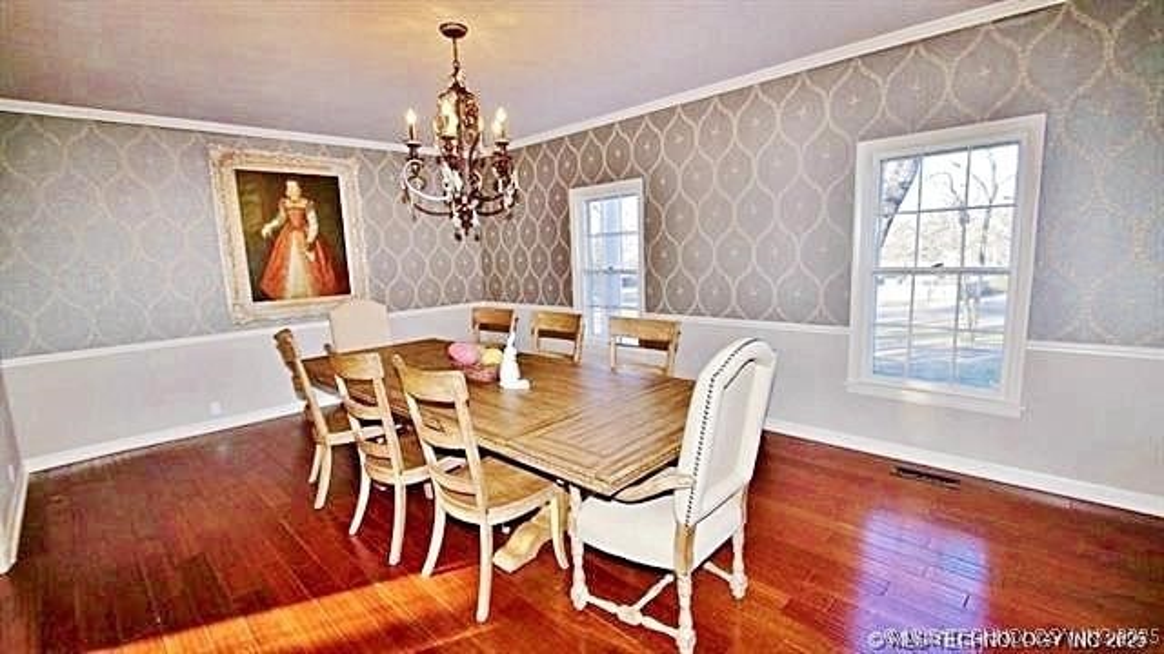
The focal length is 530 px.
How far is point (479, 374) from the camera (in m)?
2.81
